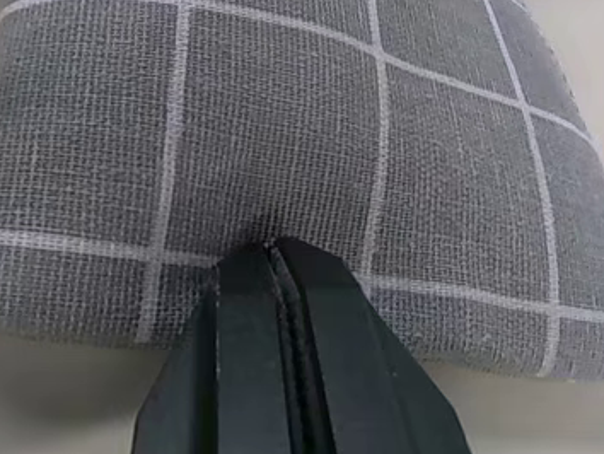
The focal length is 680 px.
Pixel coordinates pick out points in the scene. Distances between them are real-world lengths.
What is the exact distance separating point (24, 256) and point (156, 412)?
2.9 centimetres

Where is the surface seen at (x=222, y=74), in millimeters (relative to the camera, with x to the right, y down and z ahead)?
(-11, -22, 95)

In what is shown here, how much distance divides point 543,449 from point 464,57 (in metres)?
0.073

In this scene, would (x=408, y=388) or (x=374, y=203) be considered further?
(x=374, y=203)

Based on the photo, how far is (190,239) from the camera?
0.292 ft

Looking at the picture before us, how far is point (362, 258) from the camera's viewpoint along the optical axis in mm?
101

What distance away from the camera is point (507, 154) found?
0.122m

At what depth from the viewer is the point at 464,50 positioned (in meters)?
0.128

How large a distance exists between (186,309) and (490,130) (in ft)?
0.214

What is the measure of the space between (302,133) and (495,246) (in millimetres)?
38

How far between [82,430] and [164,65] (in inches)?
2.10

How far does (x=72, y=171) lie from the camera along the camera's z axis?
8.5 centimetres

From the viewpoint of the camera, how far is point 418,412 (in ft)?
0.216

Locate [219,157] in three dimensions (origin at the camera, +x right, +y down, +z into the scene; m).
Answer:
(-0.012, -0.010, 0.093)

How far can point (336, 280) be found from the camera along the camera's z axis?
0.078m

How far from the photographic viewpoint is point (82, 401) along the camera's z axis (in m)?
0.097

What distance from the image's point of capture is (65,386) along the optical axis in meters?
0.097

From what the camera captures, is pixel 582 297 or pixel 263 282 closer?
pixel 263 282

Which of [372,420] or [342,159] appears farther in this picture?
[342,159]

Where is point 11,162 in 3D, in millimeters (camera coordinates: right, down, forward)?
(-38, -8, 84)

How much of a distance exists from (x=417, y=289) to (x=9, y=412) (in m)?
0.062
